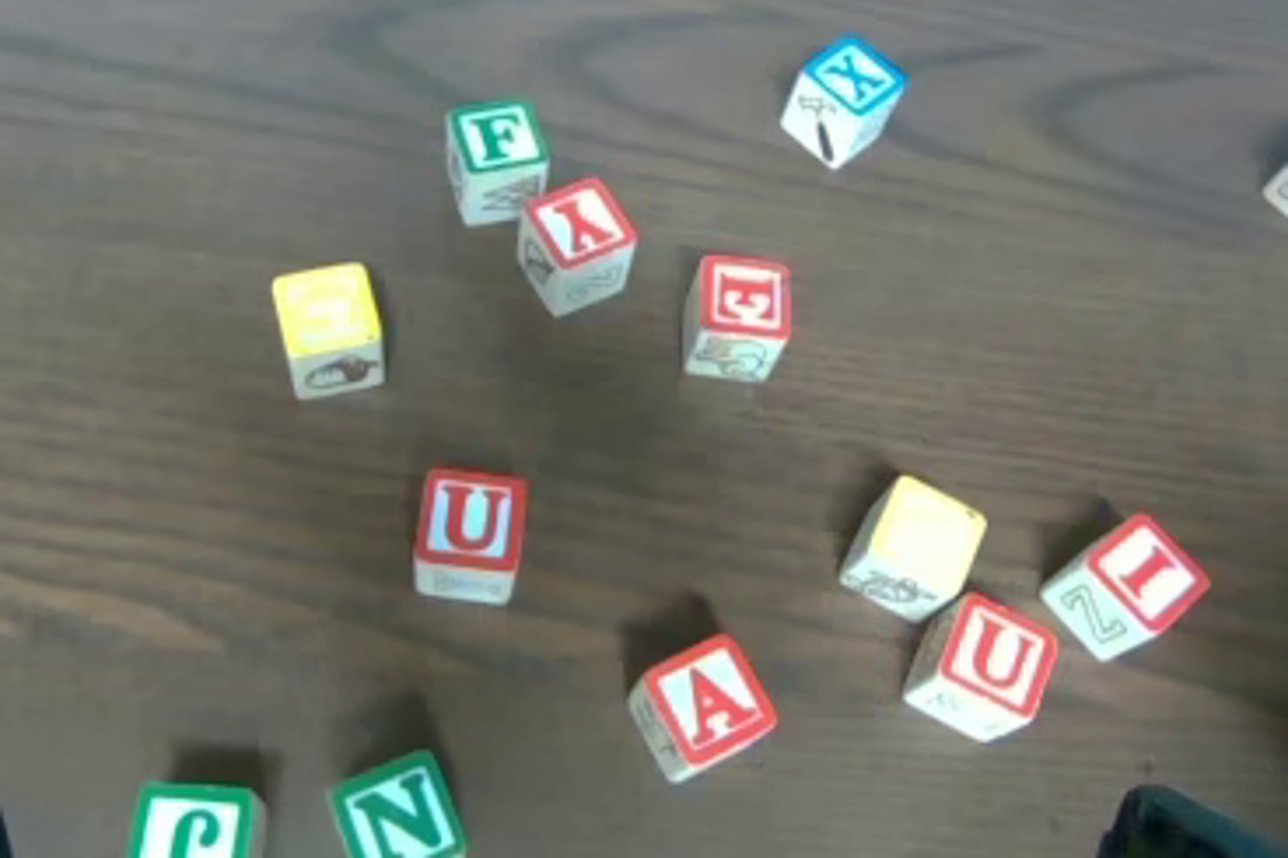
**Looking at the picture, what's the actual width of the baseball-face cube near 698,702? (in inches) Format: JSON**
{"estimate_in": 1.4}

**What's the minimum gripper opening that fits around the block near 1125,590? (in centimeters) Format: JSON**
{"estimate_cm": 4.2}

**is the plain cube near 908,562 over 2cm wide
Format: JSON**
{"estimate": true}

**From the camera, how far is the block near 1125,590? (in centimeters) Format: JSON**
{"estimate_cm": 34.6}

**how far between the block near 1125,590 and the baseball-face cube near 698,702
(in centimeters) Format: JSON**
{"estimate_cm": 14.0}

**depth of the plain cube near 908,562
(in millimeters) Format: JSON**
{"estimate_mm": 345}

